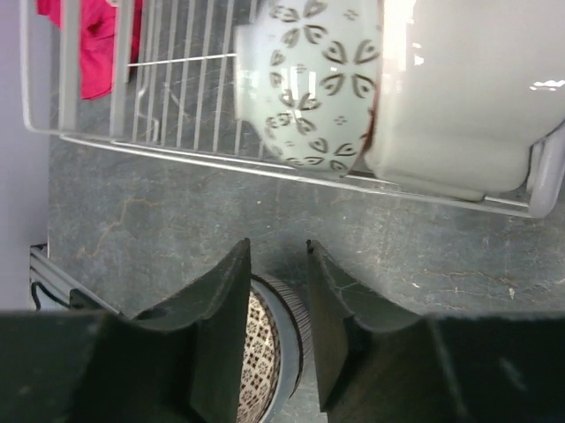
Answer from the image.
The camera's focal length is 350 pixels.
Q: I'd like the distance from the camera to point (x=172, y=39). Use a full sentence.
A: Along the camera's viewing axis, point (x=172, y=39) is 39.7 centimeters out.
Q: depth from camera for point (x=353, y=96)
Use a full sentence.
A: Point (x=353, y=96) has a depth from the camera of 14.8 centimeters.
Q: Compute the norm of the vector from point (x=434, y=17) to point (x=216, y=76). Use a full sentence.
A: Measured in 3D, the distance from point (x=434, y=17) to point (x=216, y=76) is 30.3 centimeters.
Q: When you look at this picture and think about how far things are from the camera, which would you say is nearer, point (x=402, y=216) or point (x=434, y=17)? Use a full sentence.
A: Between point (x=402, y=216) and point (x=434, y=17), the one closer to the camera is point (x=434, y=17).
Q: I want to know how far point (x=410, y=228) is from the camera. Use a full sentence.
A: Point (x=410, y=228) sits 25.1 centimeters from the camera.
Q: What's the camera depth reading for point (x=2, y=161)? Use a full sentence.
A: As far as I can tell, point (x=2, y=161) is 64.9 centimeters from the camera.
